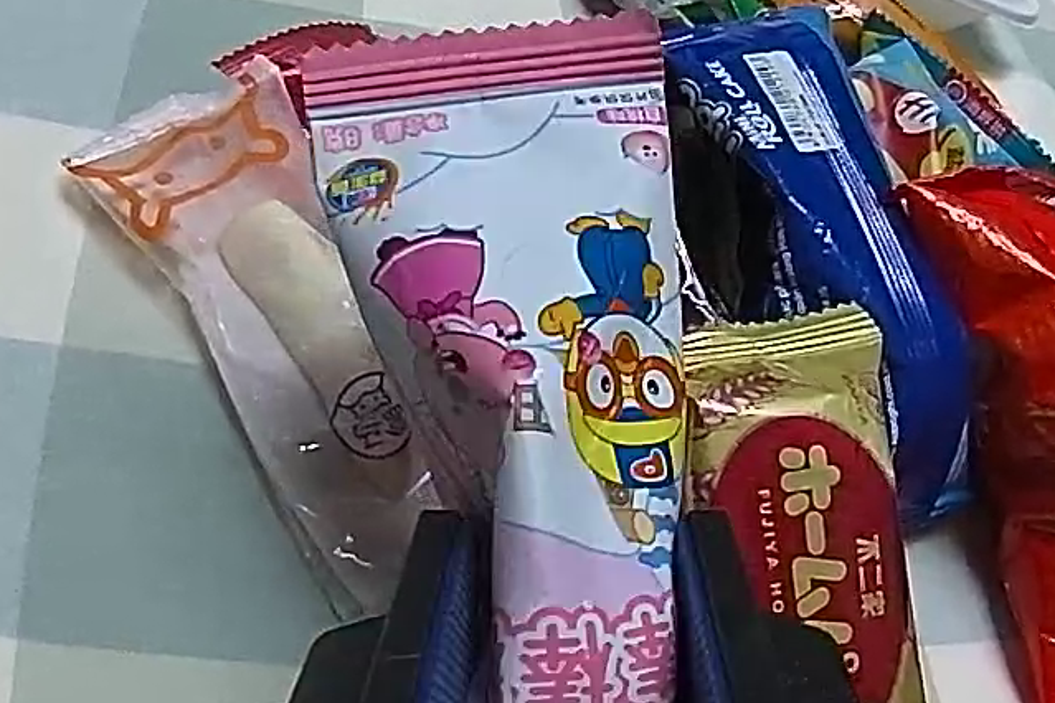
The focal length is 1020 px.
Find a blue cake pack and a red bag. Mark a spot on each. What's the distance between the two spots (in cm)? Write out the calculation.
Blue cake pack: at (819, 187), depth ≈ 20.1 cm
Red bag: at (1050, 418), depth ≈ 19.6 cm
Offset across the image ≈ 7.0 cm
Depth offset = 20.1 - 19.6 = 0.5 cm
Straight-line distance = sqrt(offset across the image^2 + depth offset^2) = sqrt(7.0^2 + 0.5^2) = 7.0 cm
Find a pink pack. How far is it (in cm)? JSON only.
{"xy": [547, 385], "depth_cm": 11.6}
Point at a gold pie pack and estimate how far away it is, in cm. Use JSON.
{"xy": [803, 517], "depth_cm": 15.1}
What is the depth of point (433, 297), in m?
0.120
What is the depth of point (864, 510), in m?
0.154
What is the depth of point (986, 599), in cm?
20.8
